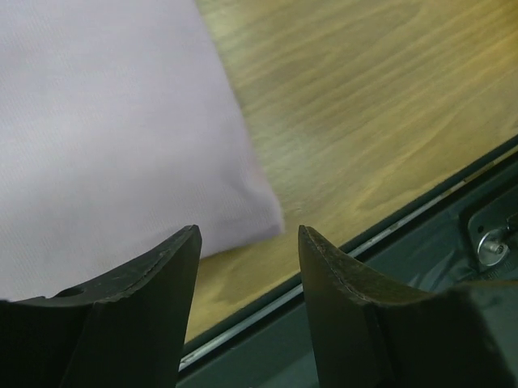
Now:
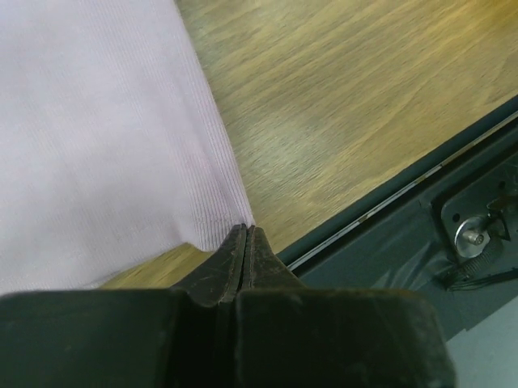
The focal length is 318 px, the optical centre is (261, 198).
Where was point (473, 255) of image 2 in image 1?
[492, 264]
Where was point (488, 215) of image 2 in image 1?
[507, 228]
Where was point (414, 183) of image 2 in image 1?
[445, 196]
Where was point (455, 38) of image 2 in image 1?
[491, 68]
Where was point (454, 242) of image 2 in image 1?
[477, 251]
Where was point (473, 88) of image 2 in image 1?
[503, 114]
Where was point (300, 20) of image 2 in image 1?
[364, 46]
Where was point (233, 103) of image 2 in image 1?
[300, 117]
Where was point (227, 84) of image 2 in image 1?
[297, 100]
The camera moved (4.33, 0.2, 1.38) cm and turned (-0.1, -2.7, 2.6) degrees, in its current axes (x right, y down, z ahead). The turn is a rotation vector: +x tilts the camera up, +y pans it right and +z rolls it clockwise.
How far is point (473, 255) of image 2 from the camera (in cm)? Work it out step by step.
Same point in image 1: (492, 264)
Lens distortion: small
Corrected for the turn = (492, 264) rotated by (0.1, 2.7, -2.6) degrees = (519, 255)
Shift in x = 519 - 473 = 46 px
Pixels from centre = 519 - 261 = 258 px
Depth = (focal length * move right - pixels from centre * move ahead) / shift = (318 * 4.33 - 258 * 1.38) / 46 = (1376.94 - 356.04) / 46 = 1020.9 / 46 = 22.2 cm
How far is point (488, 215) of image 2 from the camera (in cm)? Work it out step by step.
Same point in image 1: (507, 228)
Lens distortion: small
Corrected for the turn = (507, 228) rotated by (0.1, 2.7, -2.6) degrees = (533, 217)
Shift in x = 533 - 488 = 45 px
Pixels from centre = 533 - 261 = 272 px
Depth = (focal length * move right - pixels from centre * move ahead) / shift = (318 * 4.33 - 272 * 1.38) / 45 = (1376.94 - 375.36) / 45 = 1001.58 / 45 = 22.3 cm
